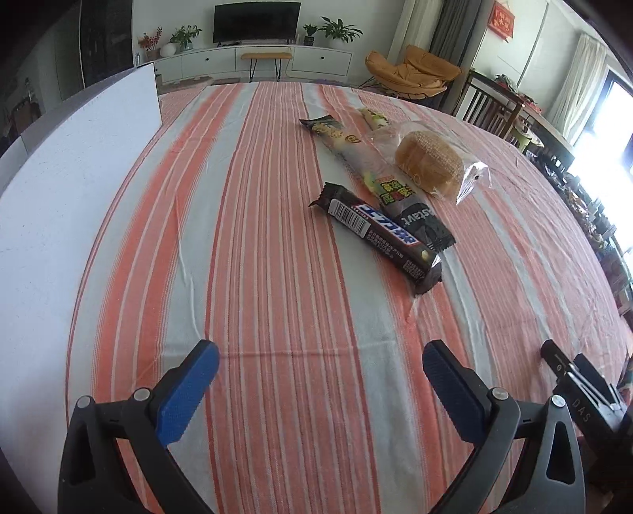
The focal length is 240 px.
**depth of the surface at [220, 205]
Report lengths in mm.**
171 mm

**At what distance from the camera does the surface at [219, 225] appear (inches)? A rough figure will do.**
6 in

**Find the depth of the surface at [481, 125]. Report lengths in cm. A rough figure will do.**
150 cm

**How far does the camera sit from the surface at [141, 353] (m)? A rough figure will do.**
0.11 m

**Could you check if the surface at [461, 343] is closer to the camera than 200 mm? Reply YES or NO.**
YES

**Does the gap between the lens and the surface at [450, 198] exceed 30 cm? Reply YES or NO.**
NO

